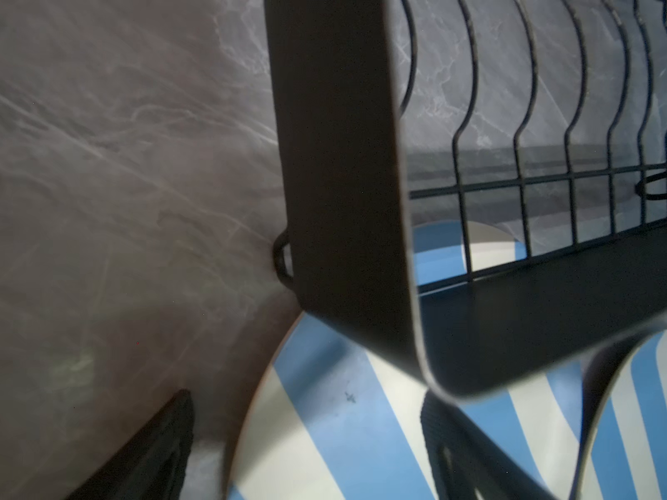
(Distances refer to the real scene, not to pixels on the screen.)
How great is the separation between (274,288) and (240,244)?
20 millimetres

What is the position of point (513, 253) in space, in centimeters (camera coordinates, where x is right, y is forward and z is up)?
(9.7, 16.0, -0.2)

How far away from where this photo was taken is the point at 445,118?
0.14 m

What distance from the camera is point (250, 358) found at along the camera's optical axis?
0.10m

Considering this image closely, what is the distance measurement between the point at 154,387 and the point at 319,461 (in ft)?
0.24

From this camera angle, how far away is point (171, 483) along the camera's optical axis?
0.08 m

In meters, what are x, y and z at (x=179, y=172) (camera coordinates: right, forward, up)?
(-0.052, 0.090, 0.025)

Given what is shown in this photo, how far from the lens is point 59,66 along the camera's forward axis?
75 millimetres

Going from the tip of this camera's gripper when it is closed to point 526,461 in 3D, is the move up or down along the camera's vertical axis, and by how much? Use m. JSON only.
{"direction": "down", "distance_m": 0.069}

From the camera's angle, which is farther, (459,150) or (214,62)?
(459,150)

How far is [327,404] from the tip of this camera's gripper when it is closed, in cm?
2.6

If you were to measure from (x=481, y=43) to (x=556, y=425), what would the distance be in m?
0.22

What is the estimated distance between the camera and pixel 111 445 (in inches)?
3.35

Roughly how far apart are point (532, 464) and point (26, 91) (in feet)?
0.94

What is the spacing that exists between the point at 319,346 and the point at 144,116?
99mm

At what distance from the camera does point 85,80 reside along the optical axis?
7.8 cm

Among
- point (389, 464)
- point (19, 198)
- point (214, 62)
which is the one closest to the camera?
point (19, 198)

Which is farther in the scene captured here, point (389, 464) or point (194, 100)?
point (389, 464)

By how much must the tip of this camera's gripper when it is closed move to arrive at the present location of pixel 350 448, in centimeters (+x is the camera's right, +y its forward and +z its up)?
(1.5, 2.9, -3.2)

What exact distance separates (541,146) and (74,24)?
0.21 meters

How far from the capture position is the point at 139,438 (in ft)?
0.22

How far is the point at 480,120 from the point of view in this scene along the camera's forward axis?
14.7 centimetres

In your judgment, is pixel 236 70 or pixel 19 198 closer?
pixel 19 198

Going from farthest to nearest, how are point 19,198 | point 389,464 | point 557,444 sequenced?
point 557,444
point 389,464
point 19,198

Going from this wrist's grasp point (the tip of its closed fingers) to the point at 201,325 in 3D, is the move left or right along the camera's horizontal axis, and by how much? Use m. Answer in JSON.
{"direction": "left", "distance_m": 0.039}

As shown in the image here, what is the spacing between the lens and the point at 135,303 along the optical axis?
86mm

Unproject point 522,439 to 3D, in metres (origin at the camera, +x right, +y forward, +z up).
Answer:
(0.111, 0.177, -0.105)
